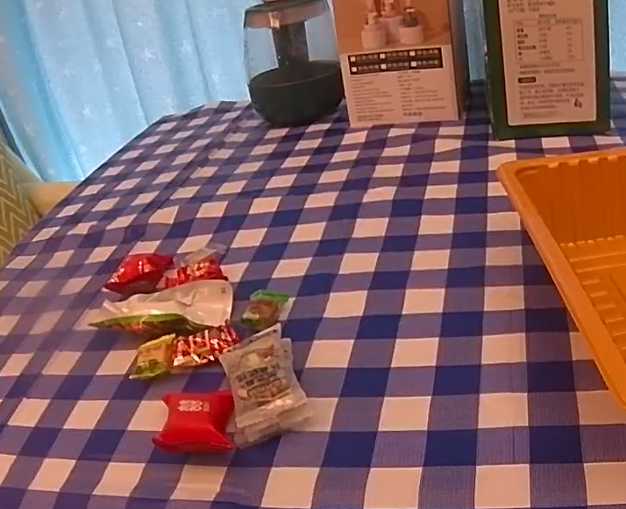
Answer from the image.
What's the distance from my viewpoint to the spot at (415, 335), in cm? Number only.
42.2
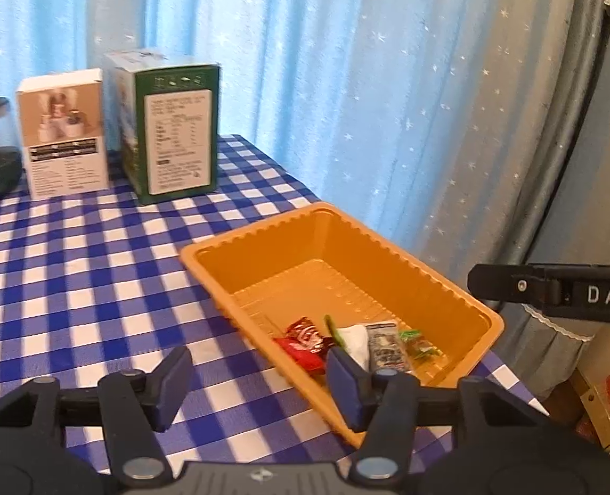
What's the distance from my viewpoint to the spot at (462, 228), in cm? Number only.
125.9
